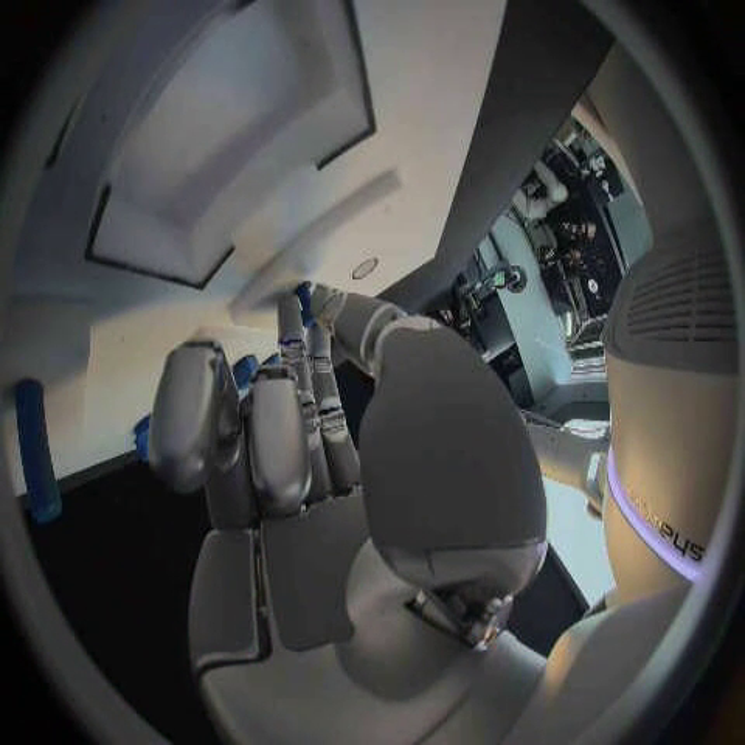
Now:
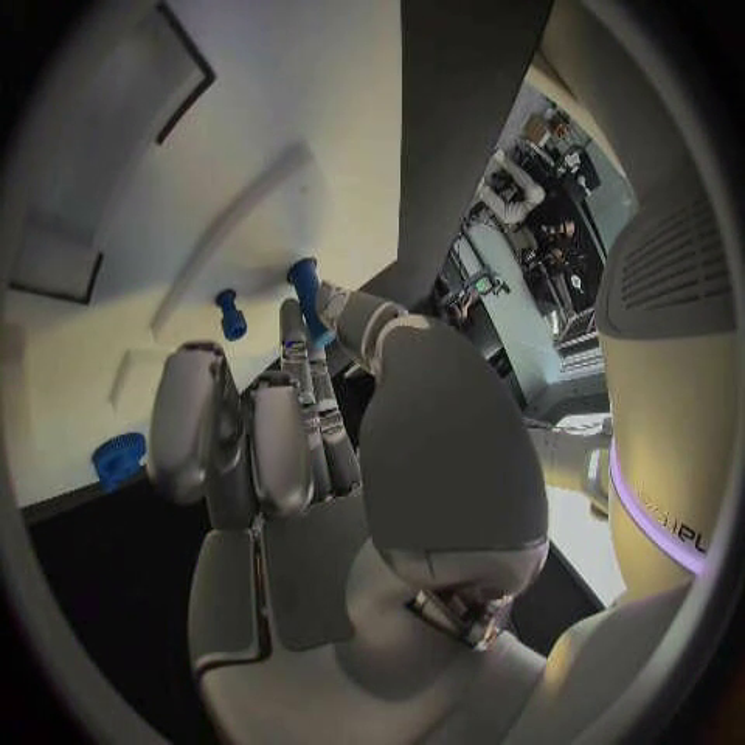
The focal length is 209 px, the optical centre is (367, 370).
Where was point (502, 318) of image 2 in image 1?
[515, 314]
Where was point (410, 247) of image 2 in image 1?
[446, 249]
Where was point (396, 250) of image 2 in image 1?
[435, 251]
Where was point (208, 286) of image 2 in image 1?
[293, 278]
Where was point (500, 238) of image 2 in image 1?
[520, 232]
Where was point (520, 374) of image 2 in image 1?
[530, 372]
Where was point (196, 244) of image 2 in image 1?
[294, 243]
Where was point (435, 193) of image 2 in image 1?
[475, 207]
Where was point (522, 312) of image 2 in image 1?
[536, 310]
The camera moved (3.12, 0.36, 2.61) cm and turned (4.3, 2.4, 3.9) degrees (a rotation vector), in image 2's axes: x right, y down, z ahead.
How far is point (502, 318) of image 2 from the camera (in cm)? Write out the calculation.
In image 1: (515, 314)
Lens distortion: too large to triangulate
Depth by eye ≈ 256.0 cm
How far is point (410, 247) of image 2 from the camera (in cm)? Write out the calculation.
In image 1: (446, 249)
Lens distortion: too large to triangulate
Depth by eye ≈ 22.2 cm
